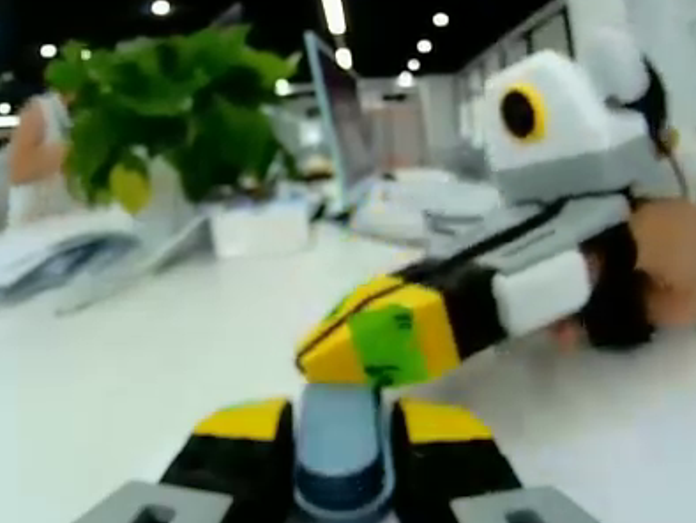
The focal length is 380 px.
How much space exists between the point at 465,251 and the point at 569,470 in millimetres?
100

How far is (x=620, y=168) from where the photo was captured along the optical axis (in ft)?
0.402

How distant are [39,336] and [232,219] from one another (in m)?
0.221

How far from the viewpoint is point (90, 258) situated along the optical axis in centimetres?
35.4

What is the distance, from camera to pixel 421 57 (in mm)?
5853

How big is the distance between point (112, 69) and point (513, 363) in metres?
0.402

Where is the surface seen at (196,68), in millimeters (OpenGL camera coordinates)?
(-165, 205, -346)

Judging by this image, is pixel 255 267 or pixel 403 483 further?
pixel 255 267

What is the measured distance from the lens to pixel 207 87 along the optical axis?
347 mm

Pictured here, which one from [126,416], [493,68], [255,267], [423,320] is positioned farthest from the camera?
[493,68]

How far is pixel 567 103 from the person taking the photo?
12.5 centimetres

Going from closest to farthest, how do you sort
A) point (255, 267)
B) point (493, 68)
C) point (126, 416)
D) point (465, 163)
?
point (126, 416), point (255, 267), point (493, 68), point (465, 163)

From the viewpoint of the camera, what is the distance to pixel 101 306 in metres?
0.259

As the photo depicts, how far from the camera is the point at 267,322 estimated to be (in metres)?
0.232

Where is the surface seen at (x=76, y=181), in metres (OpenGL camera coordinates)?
(-0.315, 0.085, -0.348)

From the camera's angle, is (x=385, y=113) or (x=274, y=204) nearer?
(x=274, y=204)

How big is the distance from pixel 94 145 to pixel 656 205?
466mm

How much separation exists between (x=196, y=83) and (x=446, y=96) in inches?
257.38

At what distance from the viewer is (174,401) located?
0.497 feet

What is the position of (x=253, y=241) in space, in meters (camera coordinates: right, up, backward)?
(-0.097, 0.020, -0.378)

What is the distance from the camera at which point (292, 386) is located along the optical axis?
16.5cm

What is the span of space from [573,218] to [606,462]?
94 millimetres

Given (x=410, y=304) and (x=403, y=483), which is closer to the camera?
(x=403, y=483)
